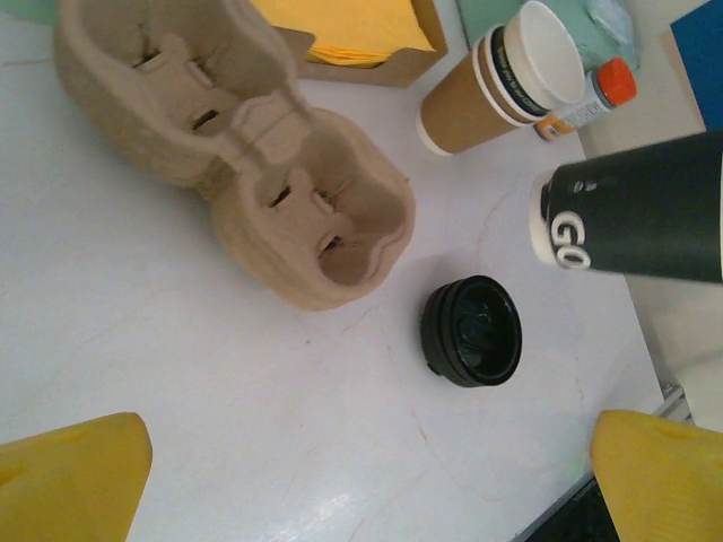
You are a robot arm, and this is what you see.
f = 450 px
Leaving out the nearer of the takeout coffee cup and the loose black lid to the camera, is the loose black lid the one left?
1: yes
2: no
-> 1
Cutting a strip off one side of this photo to lose the loose black lid but keep the takeout coffee cup, which side should I cut, right or left?
1: left
2: right
-> 1
Does a push to the right in the image carry the loose black lid toward or away from the takeout coffee cup?
1: toward
2: away from
-> 1
